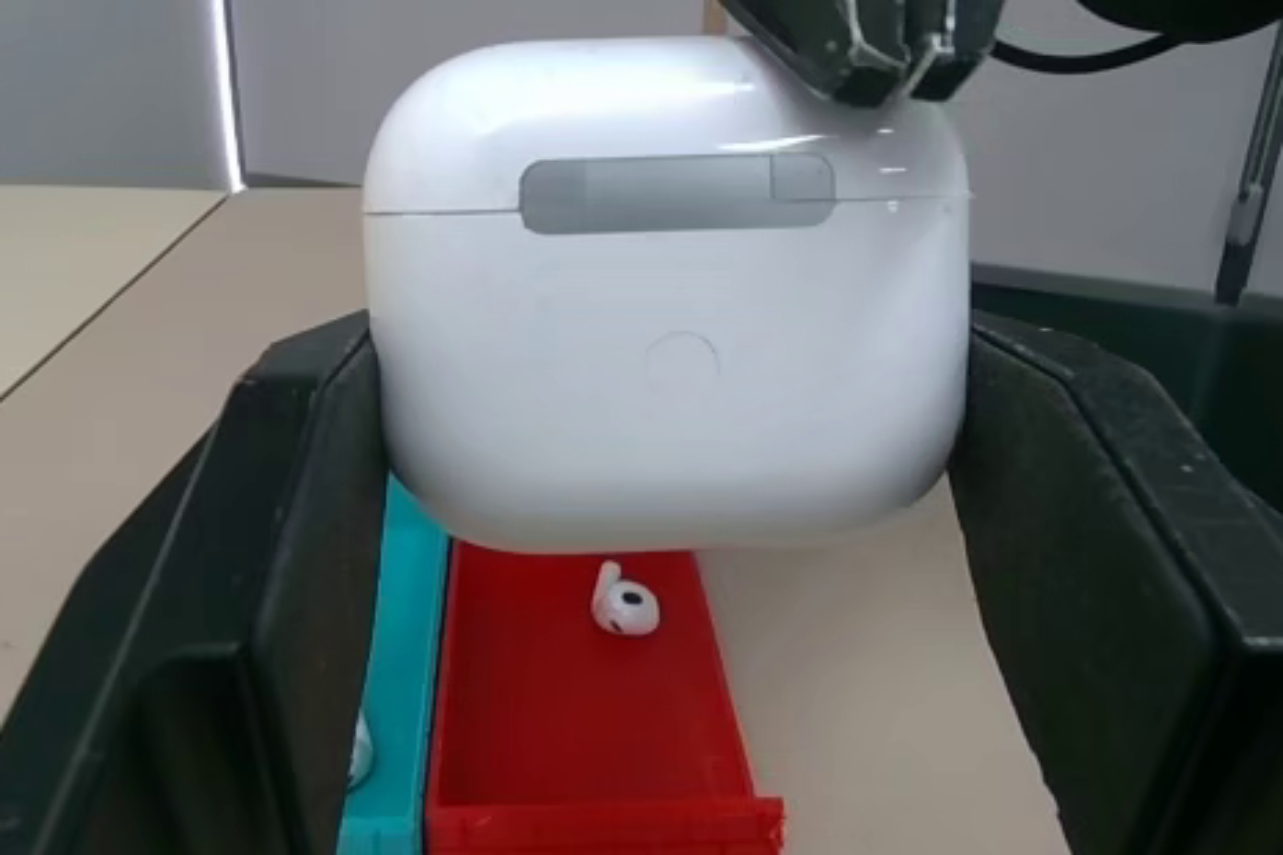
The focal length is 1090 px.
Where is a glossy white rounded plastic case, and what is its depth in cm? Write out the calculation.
Location: (671, 279)
Endpoints: (368, 295), (967, 295)
Apparent size = 967 − 368 = 599 px
Physical size ≈ 4.9 cm
Depth = focal length × physical size / apparent size = 1090 × 4.9 / 599 = 8.9 cm
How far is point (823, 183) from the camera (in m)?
0.084
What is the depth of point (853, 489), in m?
0.088
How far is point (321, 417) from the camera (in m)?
0.081
